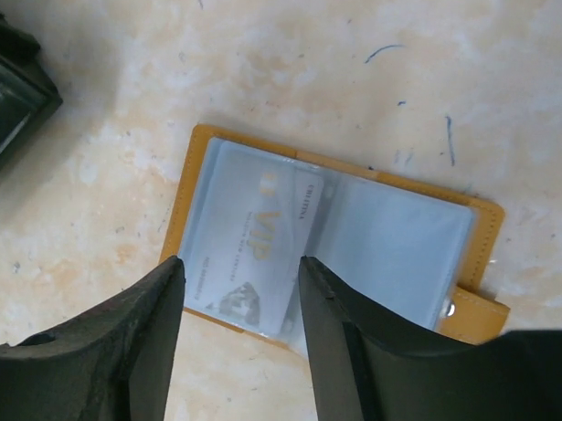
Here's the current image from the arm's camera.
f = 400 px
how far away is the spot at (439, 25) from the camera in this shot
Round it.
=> I'd say 19 cm.
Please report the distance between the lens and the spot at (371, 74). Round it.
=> I'd say 20 cm.
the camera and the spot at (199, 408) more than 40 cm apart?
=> No
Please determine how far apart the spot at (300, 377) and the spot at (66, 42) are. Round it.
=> It comes to 24 cm.
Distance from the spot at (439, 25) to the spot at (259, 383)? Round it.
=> Roughly 21 cm.
